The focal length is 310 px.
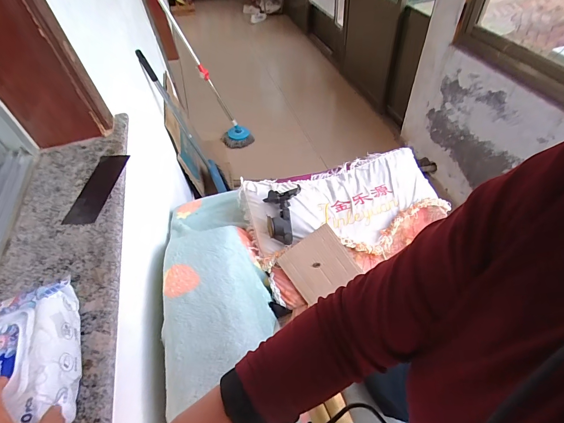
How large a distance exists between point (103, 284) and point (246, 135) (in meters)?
1.847

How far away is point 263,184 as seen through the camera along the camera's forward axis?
90.5 cm

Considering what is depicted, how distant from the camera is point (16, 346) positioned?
31.7cm

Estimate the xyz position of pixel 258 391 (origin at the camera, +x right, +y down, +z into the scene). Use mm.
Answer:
(-22, 169, 287)

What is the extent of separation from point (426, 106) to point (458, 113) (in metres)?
0.242

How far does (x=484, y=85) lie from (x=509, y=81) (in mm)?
128

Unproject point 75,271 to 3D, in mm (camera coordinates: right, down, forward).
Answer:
(-298, 86, 442)

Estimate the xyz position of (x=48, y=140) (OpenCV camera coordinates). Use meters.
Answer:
(-0.483, -0.147, 0.635)

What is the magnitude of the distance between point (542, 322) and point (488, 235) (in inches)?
2.21

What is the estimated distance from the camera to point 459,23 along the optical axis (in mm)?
1551

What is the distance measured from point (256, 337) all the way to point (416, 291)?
1.275ft

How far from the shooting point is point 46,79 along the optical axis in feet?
1.843

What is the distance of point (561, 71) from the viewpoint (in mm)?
1228

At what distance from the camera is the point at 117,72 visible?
1.610 meters

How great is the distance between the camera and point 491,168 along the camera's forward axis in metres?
1.482

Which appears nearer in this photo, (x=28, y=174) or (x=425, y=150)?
(x=28, y=174)

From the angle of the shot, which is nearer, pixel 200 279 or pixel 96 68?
pixel 200 279

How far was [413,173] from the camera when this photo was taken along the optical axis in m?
0.992

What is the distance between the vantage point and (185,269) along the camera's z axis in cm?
63.5

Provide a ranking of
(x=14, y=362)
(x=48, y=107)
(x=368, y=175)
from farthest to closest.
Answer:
(x=368, y=175)
(x=48, y=107)
(x=14, y=362)

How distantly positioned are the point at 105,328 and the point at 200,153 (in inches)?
52.76

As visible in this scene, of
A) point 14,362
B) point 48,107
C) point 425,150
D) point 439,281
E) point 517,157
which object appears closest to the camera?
point 439,281

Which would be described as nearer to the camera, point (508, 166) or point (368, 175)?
point (368, 175)
